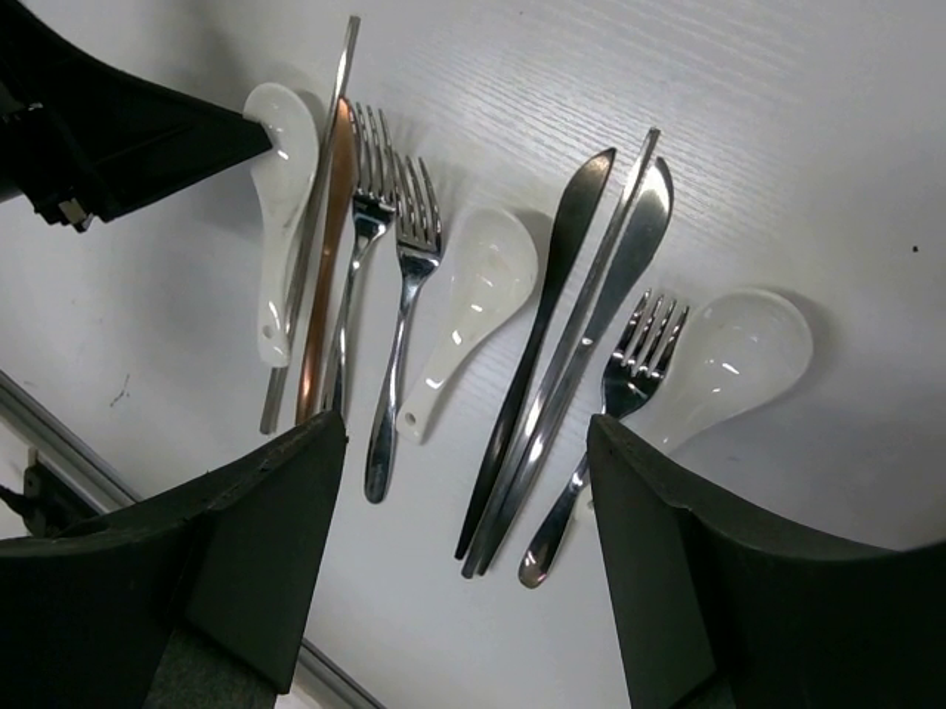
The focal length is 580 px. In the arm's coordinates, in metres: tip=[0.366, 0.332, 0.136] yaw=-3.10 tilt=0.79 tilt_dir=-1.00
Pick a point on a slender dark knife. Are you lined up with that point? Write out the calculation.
Slender dark knife: at (555, 296)
Spot straight below the gripper: (595, 344)
Offset right in the image ≈ -0.018 m
Offset up in the image ≈ 0.020 m
Image right, in the arm's axes = (cos(yaw), sin(yaw)) = (cos(-3.10), sin(-3.10)) = (-0.999, -0.042)
Image up, in the arm's axes = (-sin(yaw), cos(yaw)) = (0.042, -0.999)
Move = offset right × image right + offset up × image up = -0.018 × (-0.999, -0.042) + 0.020 × (0.042, -0.999) = (0.019, -0.019) m
Target = tip + move = (0.366, 0.332) + (0.019, -0.019) = (0.385, 0.313) m
Length of the move = √(0.019² + (-0.019)²) = 0.027 m
Lined up (within 0.02 m)? 0.027 ≥ 0.02, so no
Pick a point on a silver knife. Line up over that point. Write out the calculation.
Silver knife: at (630, 266)
Spot straight below the gripper: (595, 344)
Offset right in the image ≈ 0.013 m
Offset up in the image ≈ 0.033 m
Image right, in the arm's axes = (cos(yaw), sin(yaw)) = (cos(-3.10), sin(-3.10)) = (-0.999, -0.042)
Image up, in the arm's axes = (-sin(yaw), cos(yaw)) = (0.042, -0.999)
Move = offset right × image right + offset up × image up = 0.013 × (-0.999, -0.042) + 0.033 × (0.042, -0.999) = (-0.012, -0.034) m
Target = tip + move = (0.366, 0.332) + (-0.012, -0.034) = (0.354, 0.298) m
Length of the move = √((-0.012)² + (-0.034)²) = 0.036 m
Lined up to begin with (within 0.02 m)? 0.036 ≥ 0.02, so no
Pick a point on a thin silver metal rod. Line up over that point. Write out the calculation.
Thin silver metal rod: at (322, 176)
Spot straight below the gripper: (595, 344)
Offset right in the image ≈ -0.142 m
Offset up in the image ≈ 0.075 m
Image right, in the arm's axes = (cos(yaw), sin(yaw)) = (cos(-3.10), sin(-3.10)) = (-0.999, -0.042)
Image up, in the arm's axes = (-sin(yaw), cos(yaw)) = (0.042, -0.999)
Move = offset right × image right + offset up × image up = -0.142 × (-0.999, -0.042) + 0.075 × (0.042, -0.999) = (0.145, -0.069) m
Target = tip + move = (0.366, 0.332) + (0.145, -0.069) = (0.511, 0.263) m
Length of the move = √(0.145² + (-0.069)²) = 0.161 m
Lined up to begin with (within 0.02 m)? 0.161 ≥ 0.02, so no
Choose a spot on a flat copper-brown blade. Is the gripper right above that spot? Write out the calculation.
Flat copper-brown blade: at (327, 253)
Spot straight below the gripper: (595, 344)
Offset right in the image ≈ -0.143 m
Offset up in the image ≈ 0.036 m
Image right, in the arm's axes = (cos(yaw), sin(yaw)) = (cos(-3.10), sin(-3.10)) = (-0.999, -0.042)
Image up, in the arm's axes = (-sin(yaw), cos(yaw)) = (0.042, -0.999)
Move = offset right × image right + offset up × image up = -0.143 × (-0.999, -0.042) + 0.036 × (0.042, -0.999) = (0.144, -0.030) m
Target = tip + move = (0.366, 0.332) + (0.144, -0.030) = (0.510, 0.302) m
Length of the move = √(0.144² + (-0.030)²) = 0.147 m
Lined up (within 0.02 m)? 0.147 ≥ 0.02, so no
